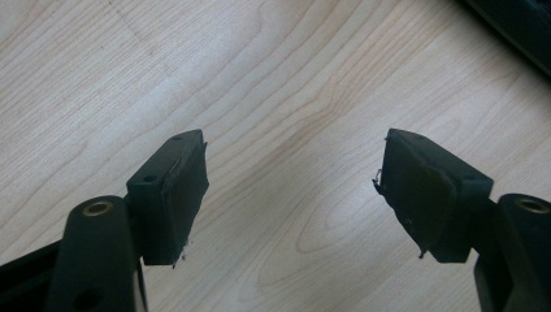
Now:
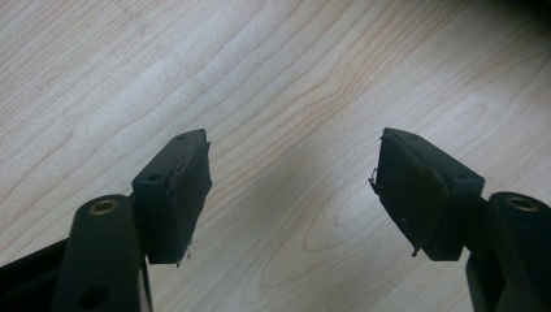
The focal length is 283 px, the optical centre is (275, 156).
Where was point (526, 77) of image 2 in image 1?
[497, 95]
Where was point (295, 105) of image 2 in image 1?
[289, 120]
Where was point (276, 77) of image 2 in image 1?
[272, 94]
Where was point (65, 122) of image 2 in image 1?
[80, 135]
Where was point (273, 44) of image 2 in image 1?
[269, 65]
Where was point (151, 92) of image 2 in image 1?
[159, 108]
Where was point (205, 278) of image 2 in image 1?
[207, 277]
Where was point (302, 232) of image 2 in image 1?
[295, 234]
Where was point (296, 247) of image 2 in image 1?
[290, 248]
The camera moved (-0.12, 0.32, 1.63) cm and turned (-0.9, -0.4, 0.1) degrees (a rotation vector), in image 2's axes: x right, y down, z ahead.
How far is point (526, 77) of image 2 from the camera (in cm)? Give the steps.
In image 1: (497, 95)
Lens distortion: small
With the camera's turn undone = (497, 95) rotated by (0.9, 0.4, -0.1) degrees = (501, 90)
Parallax in x = 501 - 526 = -25 px
Pixels from centre = 501 - 275 = 226 px
Depth = (focal length * move right - pixels from centre * move ahead) / parallax = (283 * (-0.12) - 226 * 1.63) / (-25) = (-33.96 - 368.38) / (-25) = -402.34 / (-25) = 16.1 cm
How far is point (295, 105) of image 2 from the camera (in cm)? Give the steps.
In image 1: (289, 120)
Lens distortion: small
With the camera's turn undone = (289, 120) rotated by (0.9, 0.4, -0.1) degrees = (291, 115)
Parallax in y = 115 - 105 = 10 px
Pixels from centre = 115 - 156 = -41 px
Depth = (focal length * move down - pixels from centre * move ahead) / parallax = (283 * 0.32 - (-41) * 1.63) / 10 = (90.56 - (-66.83)) / 10 = 157.39 / 10 = 15.7 cm
